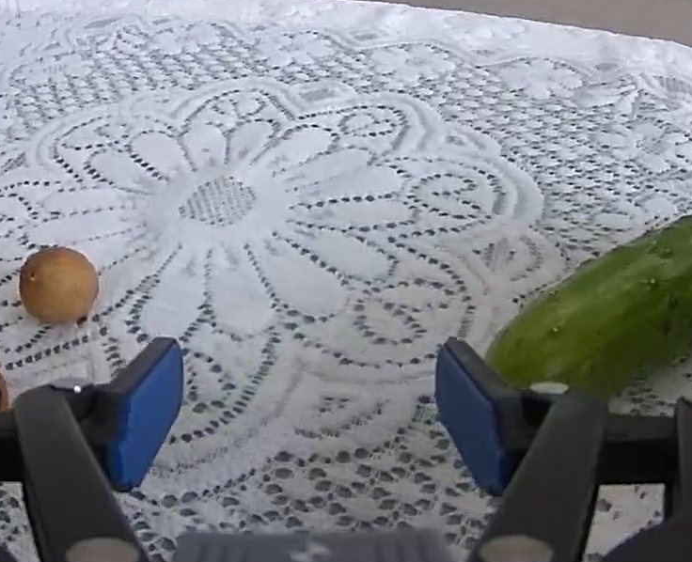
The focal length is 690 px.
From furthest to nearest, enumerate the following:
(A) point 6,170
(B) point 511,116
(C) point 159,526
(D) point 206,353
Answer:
1. (B) point 511,116
2. (A) point 6,170
3. (D) point 206,353
4. (C) point 159,526

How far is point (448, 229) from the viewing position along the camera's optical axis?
26.5 cm

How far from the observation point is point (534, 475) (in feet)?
0.251

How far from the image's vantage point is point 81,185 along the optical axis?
293 mm

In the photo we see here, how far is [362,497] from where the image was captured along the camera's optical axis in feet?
0.579

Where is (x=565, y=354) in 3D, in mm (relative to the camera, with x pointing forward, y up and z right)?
(175, -20, 56)

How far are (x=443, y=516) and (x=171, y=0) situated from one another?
1.502 ft

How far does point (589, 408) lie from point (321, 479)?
101mm

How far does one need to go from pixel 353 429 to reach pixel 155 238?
0.377 feet

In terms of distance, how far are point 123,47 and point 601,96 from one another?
29.8 cm

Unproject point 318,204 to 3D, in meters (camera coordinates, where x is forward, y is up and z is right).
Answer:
(0.280, 0.030, -0.011)

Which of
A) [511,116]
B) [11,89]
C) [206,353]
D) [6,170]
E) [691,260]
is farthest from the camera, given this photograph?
[11,89]

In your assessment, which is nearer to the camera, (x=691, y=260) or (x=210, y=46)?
(x=691, y=260)

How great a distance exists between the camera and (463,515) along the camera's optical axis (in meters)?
0.171

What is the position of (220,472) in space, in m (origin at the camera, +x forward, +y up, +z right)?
(0.181, -0.051, -0.033)

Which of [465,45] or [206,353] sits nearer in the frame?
[206,353]

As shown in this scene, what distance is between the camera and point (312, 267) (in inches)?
9.83

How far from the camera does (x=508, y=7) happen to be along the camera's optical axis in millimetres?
501

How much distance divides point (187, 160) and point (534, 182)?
15.3 centimetres

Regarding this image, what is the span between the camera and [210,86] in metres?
0.372

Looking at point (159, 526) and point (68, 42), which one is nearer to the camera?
point (159, 526)

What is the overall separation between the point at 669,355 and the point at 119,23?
42.4 cm

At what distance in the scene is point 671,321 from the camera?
185mm
